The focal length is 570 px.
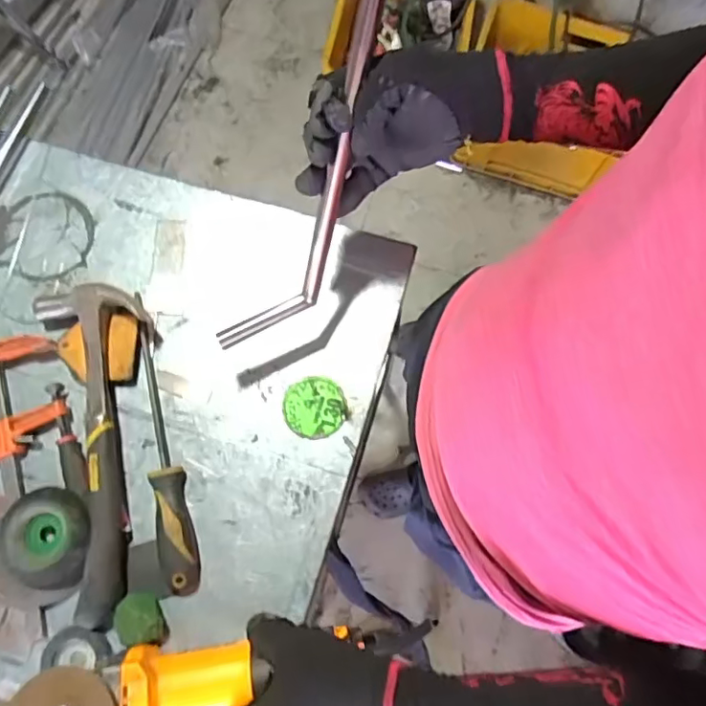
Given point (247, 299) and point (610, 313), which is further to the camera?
point (247, 299)

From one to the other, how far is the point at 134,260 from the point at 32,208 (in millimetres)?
143

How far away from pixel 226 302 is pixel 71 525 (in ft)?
0.884

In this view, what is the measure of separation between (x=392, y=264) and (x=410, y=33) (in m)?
1.245

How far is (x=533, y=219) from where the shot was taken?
1677 mm

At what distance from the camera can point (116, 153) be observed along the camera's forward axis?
1.709m

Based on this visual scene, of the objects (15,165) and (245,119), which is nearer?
(15,165)

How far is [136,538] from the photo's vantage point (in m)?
0.567

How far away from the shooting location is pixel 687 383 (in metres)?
0.224

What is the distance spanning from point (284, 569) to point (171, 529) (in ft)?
0.377

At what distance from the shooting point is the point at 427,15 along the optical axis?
162.9 cm

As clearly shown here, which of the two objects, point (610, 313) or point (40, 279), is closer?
point (610, 313)

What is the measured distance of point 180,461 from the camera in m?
0.579

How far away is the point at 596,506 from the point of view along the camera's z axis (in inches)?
11.58

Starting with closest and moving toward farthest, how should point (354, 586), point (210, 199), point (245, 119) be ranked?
point (210, 199) → point (354, 586) → point (245, 119)

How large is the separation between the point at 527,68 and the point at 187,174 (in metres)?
1.379

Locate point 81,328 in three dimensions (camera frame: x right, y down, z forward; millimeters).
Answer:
(-282, -25, 589)

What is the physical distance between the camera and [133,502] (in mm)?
576

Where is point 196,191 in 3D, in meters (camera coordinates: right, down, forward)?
(-0.183, -0.188, 0.661)

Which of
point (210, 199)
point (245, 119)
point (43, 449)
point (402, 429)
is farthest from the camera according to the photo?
point (245, 119)

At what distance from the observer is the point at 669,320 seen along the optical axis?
0.233 metres

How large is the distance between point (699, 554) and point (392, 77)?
37.6 centimetres

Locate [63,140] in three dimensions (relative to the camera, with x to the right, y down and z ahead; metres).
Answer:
(-0.866, -0.637, 1.693)
